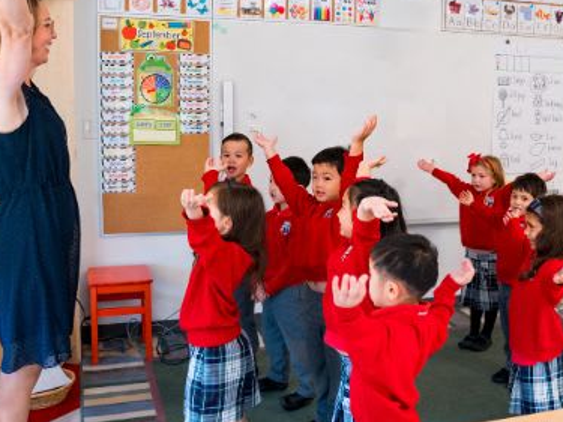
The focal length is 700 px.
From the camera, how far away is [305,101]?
425 cm

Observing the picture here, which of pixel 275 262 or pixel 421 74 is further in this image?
pixel 421 74

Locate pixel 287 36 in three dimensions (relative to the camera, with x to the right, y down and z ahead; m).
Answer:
(0.04, -1.05, 4.16)

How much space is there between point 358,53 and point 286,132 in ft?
2.26

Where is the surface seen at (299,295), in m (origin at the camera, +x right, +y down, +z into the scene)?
(0.08, 0.35, 2.94)

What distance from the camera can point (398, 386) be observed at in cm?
164

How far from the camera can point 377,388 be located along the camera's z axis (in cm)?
166

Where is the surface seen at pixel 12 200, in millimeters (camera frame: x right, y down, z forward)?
(-785, -35, 2171)

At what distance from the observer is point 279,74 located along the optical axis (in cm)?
418

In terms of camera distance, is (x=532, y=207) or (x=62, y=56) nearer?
(x=532, y=207)

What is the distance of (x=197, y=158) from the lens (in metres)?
4.14

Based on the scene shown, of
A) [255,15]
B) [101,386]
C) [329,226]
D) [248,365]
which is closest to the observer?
[248,365]

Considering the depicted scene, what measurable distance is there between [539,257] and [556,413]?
0.95 metres

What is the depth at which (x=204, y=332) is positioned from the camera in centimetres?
223

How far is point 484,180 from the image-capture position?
371 cm

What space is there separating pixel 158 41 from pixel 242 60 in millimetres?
484

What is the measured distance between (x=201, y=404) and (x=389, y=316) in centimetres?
82

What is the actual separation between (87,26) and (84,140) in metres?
0.62

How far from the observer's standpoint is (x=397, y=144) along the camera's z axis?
4471 millimetres

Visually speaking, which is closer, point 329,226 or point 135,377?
point 329,226

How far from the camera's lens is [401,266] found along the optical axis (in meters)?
1.70

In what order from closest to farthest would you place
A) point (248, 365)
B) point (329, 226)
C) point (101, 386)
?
point (248, 365), point (329, 226), point (101, 386)

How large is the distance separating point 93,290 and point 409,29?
246 centimetres
